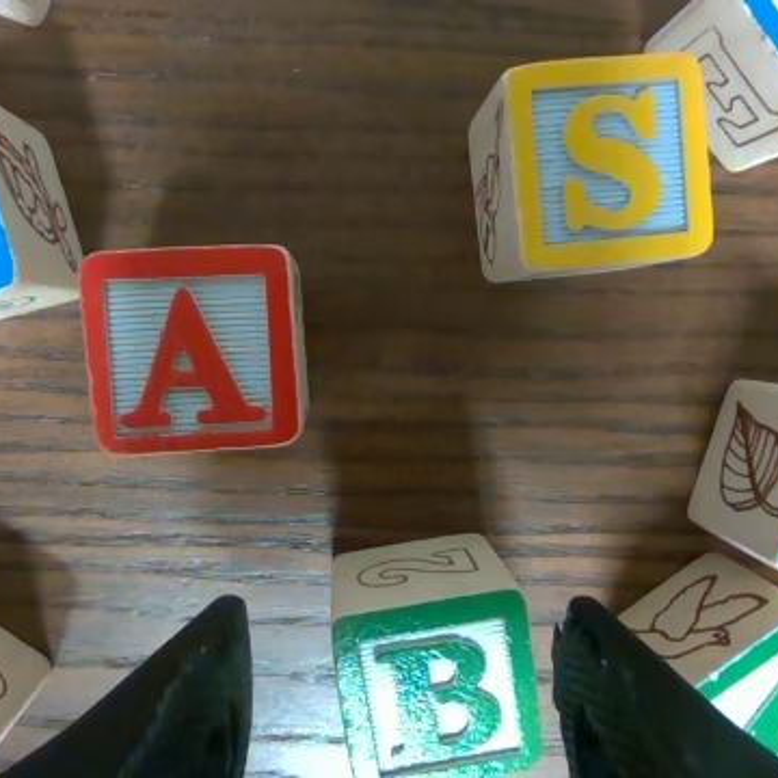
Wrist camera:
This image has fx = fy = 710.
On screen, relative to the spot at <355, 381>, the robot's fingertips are lower.
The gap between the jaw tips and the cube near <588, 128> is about 7.7 cm.
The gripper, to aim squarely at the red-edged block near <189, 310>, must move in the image up.
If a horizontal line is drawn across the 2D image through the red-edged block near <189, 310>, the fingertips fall below it.
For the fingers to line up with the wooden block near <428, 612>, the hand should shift 0.6 cm right.
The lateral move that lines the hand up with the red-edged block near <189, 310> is 2.8 cm left.
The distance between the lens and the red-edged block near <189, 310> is 9.8 cm.
